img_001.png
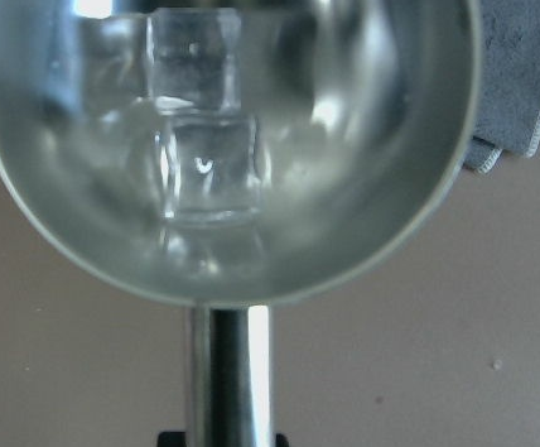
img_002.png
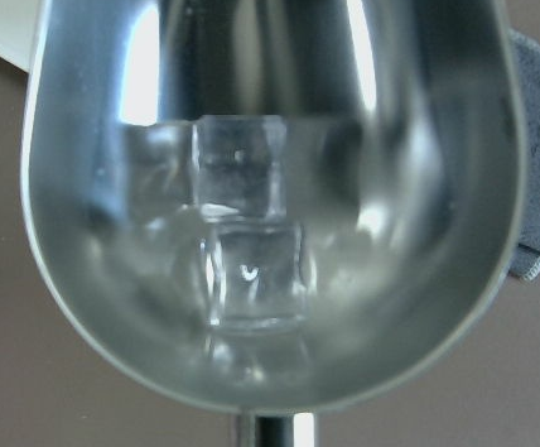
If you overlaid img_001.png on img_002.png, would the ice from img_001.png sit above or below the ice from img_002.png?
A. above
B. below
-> A. above
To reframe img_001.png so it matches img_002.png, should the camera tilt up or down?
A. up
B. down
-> A. up
